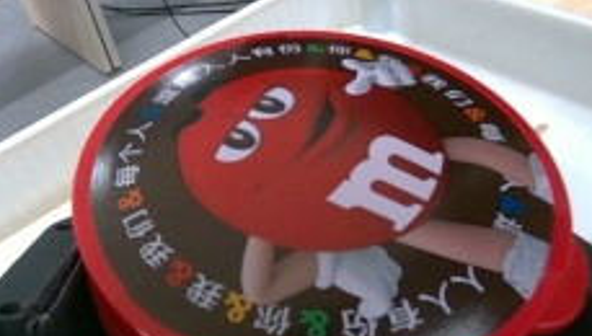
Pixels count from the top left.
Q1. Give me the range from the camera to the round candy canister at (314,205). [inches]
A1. That's 2.9 in.

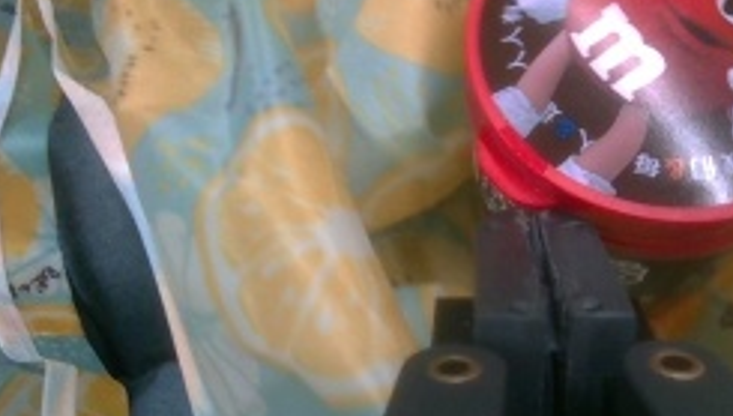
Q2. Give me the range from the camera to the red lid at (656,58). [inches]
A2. That's 3.7 in.

